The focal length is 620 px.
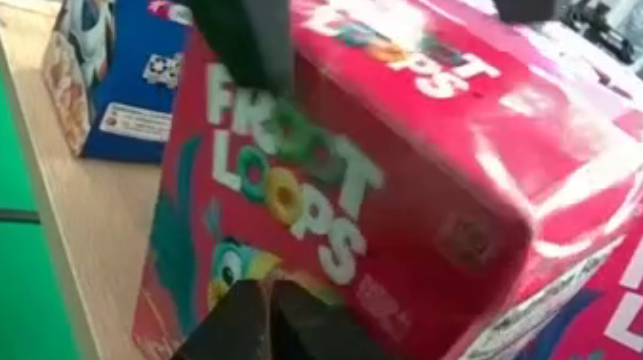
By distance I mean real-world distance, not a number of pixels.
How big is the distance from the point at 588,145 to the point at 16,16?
29.6cm

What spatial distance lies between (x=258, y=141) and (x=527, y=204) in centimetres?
4.2

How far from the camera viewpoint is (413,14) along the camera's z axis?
102 millimetres

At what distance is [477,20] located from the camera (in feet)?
0.35

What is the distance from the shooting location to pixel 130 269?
201 millimetres

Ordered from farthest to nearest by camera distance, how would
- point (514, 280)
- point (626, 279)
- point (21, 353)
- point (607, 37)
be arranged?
point (607, 37) > point (21, 353) > point (626, 279) > point (514, 280)

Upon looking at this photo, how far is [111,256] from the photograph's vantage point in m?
0.20

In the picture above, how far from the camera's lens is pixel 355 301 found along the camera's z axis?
0.314 feet

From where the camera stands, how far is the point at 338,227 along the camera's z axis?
0.09 metres

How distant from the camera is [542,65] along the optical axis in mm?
101

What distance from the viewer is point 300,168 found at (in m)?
0.10

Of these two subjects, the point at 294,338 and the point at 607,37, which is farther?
the point at 607,37

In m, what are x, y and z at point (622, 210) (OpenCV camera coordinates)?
(0.042, 0.005, 0.095)

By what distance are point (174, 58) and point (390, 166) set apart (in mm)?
157

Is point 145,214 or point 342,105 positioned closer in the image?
point 342,105

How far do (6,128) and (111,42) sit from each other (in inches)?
12.01

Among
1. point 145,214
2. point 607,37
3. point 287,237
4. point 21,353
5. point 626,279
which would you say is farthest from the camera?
point 607,37

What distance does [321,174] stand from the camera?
9.3 cm

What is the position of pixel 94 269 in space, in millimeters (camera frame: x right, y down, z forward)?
(-74, 29, 192)

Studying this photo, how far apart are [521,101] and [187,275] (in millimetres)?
73

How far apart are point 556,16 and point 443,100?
0.03 meters

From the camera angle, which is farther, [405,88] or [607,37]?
[607,37]

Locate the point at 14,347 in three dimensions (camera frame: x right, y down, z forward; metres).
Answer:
(-0.169, 0.093, 0.316)
